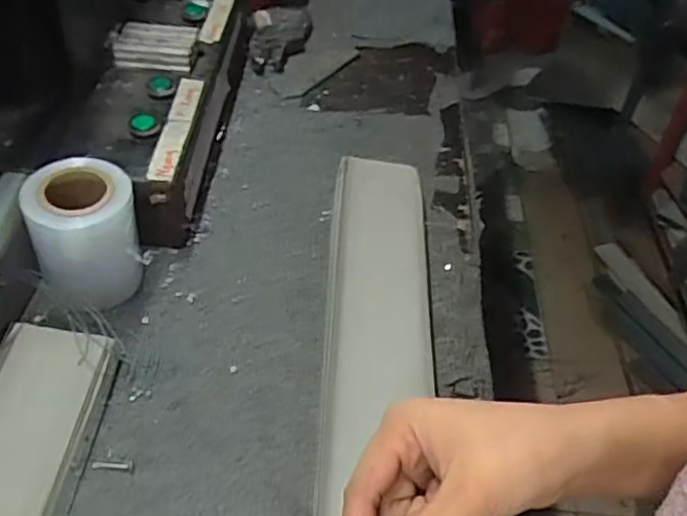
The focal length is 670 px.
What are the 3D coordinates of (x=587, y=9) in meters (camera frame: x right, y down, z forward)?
(0.718, -0.729, 1.986)

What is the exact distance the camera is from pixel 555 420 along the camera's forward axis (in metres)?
0.315

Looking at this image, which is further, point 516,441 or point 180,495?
point 180,495

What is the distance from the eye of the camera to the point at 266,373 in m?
0.546

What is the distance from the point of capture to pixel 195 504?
1.533 feet

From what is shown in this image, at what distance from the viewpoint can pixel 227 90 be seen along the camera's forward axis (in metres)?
0.764

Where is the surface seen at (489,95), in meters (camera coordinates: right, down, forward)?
(0.544, -0.608, 2.513)

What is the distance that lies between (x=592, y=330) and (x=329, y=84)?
1.242m

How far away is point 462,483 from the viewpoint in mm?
291

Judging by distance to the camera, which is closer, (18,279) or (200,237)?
(18,279)

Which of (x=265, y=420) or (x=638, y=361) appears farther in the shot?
(x=638, y=361)

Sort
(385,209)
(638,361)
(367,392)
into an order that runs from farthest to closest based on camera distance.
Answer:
(638,361), (385,209), (367,392)

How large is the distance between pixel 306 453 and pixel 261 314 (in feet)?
0.451

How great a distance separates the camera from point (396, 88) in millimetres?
879

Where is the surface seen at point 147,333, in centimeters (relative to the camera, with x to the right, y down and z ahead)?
(-16.4, 6.3, 55.4)

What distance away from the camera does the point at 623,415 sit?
1.072ft

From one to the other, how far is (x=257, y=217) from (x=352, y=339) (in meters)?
0.170

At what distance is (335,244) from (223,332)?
152 millimetres

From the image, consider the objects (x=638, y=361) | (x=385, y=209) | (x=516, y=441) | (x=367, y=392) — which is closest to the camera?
(x=516, y=441)

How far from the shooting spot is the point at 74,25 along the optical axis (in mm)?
599

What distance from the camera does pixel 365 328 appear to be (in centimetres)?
58.9

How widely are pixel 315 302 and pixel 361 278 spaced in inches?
2.21

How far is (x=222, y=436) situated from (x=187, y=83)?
1.133ft
